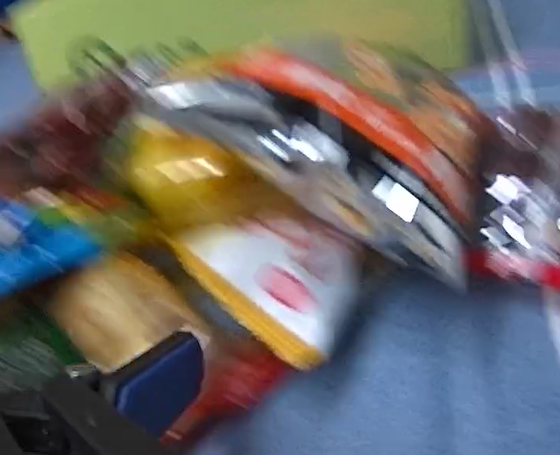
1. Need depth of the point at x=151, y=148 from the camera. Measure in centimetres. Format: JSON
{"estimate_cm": 20.3}
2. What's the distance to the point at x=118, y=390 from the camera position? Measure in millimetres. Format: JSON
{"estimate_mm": 96}
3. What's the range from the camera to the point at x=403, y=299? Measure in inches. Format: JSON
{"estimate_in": 7.4}
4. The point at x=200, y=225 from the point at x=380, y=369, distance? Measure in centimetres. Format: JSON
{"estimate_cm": 7.5}
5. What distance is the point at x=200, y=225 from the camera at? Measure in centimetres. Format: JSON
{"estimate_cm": 19.4}
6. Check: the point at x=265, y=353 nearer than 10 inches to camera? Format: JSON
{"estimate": true}
